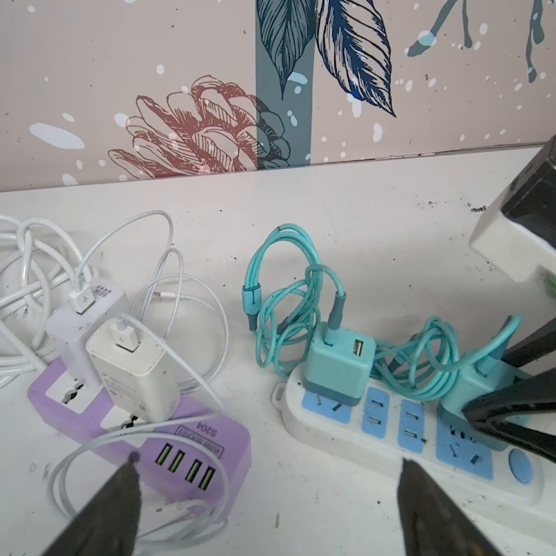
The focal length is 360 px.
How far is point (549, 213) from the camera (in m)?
0.136
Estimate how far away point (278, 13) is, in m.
0.467
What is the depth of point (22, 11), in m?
0.410
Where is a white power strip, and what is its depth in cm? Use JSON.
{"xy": [516, 489], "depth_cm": 21.9}
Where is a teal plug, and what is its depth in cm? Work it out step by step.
Pixel: (337, 368)
Endpoints: (329, 397), (348, 329)
Apparent size = sqrt((348 - 329)^2 + (397 - 329)^2) = 71 px
Actual size ≈ 4.5 cm
Distance = focal length * actual size / apparent size = 360 * 4.5 / 71 = 22.8 cm
